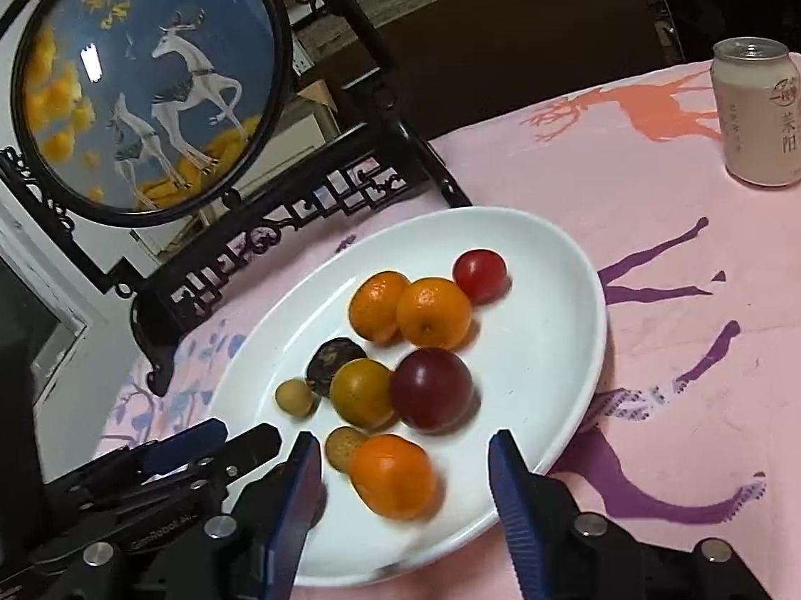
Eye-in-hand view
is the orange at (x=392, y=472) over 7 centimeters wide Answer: no
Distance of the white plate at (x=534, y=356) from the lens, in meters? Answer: 0.212 meters
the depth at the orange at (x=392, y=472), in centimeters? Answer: 17.2 centimeters
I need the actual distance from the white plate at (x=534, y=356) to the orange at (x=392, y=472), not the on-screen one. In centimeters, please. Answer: 9.2 centimeters
